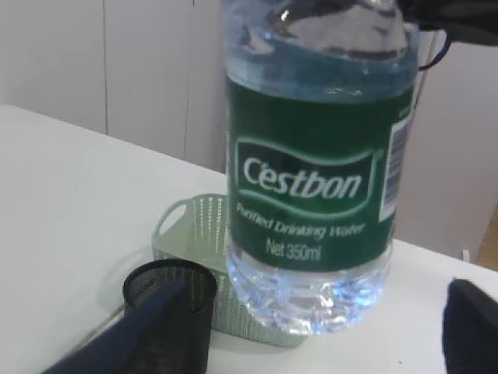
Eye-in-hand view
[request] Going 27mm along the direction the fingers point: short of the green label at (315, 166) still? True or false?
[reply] True.
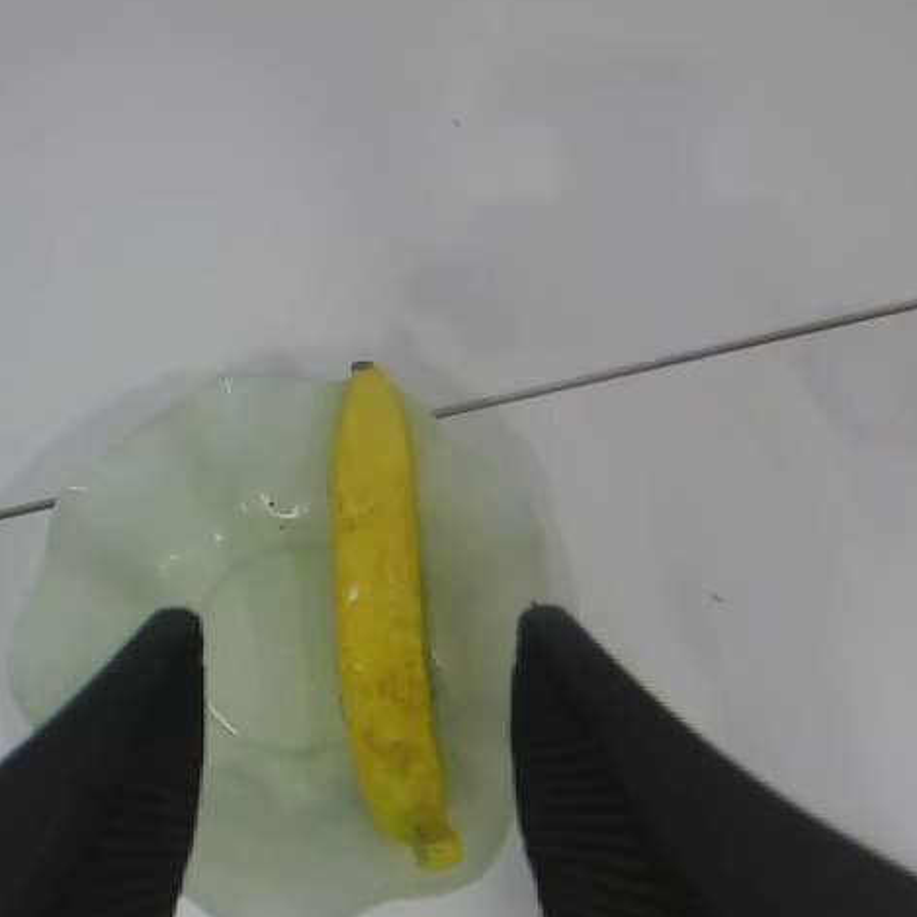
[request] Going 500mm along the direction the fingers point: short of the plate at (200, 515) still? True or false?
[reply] False.
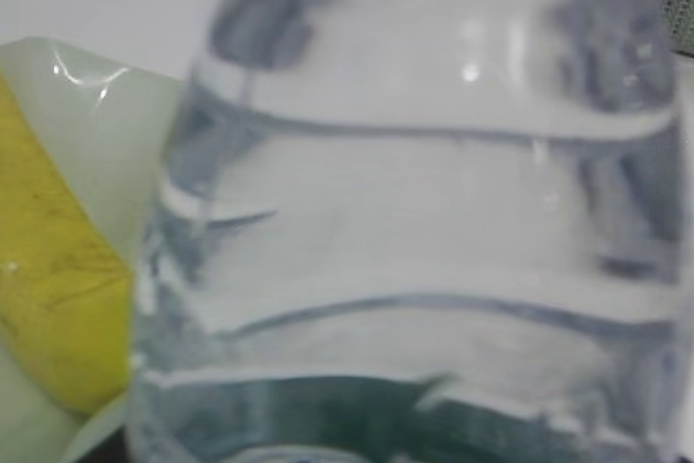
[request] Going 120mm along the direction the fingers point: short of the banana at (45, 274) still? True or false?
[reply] False.
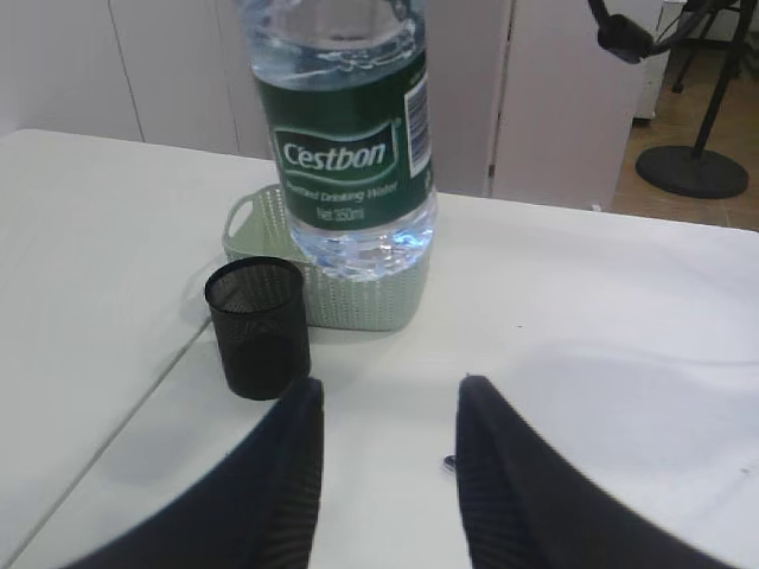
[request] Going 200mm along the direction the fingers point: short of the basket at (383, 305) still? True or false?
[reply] True.
